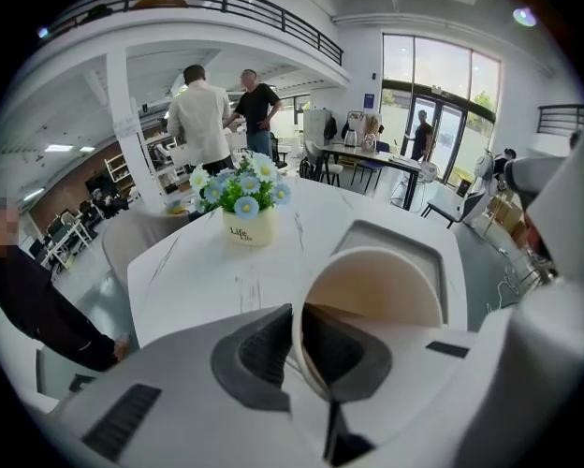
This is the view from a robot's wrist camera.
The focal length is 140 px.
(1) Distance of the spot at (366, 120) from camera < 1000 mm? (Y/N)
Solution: N.
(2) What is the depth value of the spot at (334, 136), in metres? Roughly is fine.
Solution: Approximately 4.02 m.
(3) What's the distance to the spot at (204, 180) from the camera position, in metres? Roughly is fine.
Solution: About 0.19 m from the camera.
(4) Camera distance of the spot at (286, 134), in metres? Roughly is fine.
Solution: Looks like 5.28 m.
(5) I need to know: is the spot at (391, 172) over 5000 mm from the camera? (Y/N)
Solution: N.
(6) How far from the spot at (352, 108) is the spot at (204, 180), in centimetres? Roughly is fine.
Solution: Roughly 525 cm.
